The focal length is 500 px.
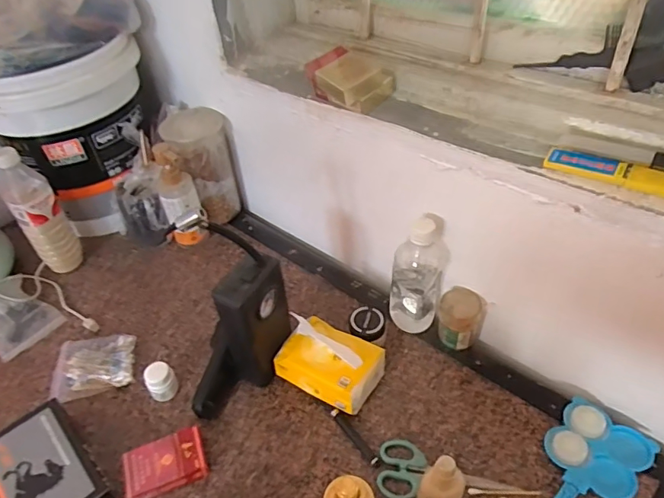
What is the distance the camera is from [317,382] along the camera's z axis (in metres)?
0.61

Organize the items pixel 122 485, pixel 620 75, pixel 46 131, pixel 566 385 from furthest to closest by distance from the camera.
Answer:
pixel 46 131 → pixel 566 385 → pixel 122 485 → pixel 620 75

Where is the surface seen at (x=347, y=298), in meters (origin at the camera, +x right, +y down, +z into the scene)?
(0.023, 0.075, 0.750)

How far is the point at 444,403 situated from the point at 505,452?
0.09 m

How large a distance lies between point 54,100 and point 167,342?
15.44 inches

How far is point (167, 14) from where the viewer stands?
791 millimetres

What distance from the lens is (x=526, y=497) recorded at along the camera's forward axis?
1.765ft

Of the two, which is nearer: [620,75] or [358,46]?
[620,75]

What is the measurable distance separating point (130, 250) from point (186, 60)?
33.7 cm

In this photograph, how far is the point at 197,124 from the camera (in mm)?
808

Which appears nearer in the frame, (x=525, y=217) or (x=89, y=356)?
(x=525, y=217)

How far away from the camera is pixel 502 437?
0.59m

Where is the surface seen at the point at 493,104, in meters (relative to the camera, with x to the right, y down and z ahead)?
(0.178, -0.160, 0.562)

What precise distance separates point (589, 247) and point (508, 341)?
0.20 metres

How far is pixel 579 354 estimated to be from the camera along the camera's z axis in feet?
1.97

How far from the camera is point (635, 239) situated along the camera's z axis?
1.541 ft

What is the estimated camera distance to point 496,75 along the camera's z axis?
0.57 meters

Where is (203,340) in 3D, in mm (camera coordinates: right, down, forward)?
(-188, 134, 719)

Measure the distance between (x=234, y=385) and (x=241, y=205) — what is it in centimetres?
37.6

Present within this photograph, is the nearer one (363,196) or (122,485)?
(122,485)

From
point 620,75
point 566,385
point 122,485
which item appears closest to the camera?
point 620,75

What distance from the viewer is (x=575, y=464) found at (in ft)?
1.80

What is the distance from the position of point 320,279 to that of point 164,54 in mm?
468
